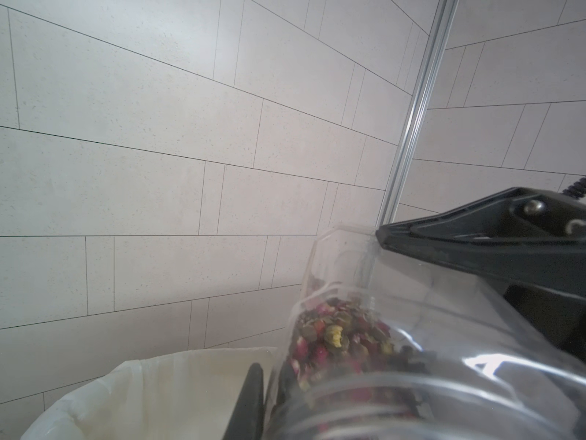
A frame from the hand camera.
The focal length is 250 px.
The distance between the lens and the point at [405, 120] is 707 millimeters.
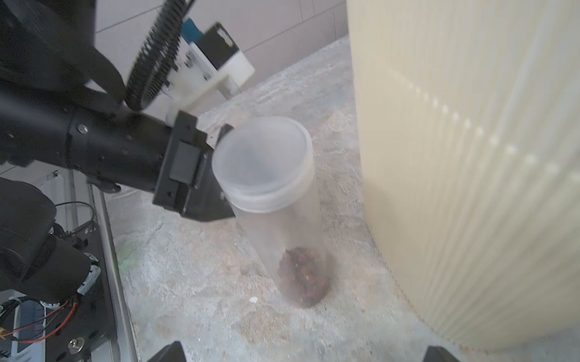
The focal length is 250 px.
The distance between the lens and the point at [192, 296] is 297 millimeters.
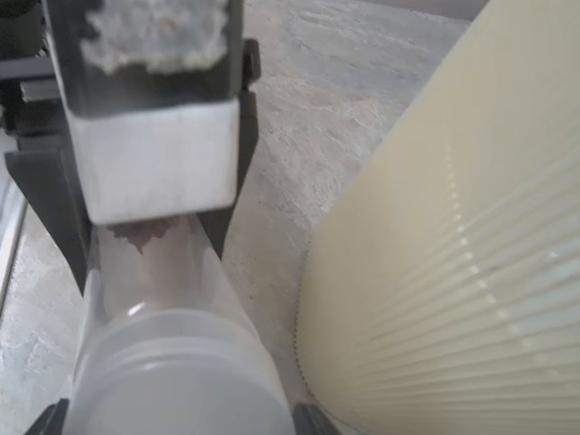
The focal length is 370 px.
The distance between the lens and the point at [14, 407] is 231 millimeters.
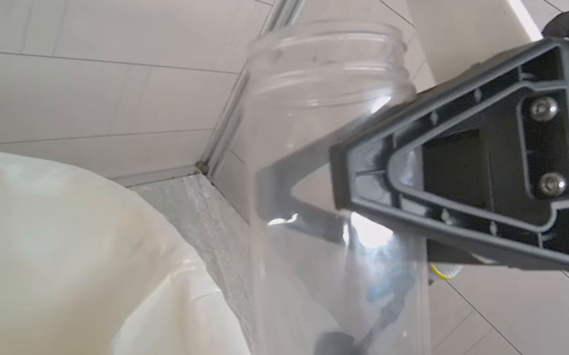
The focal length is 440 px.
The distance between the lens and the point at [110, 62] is 616 millimeters.
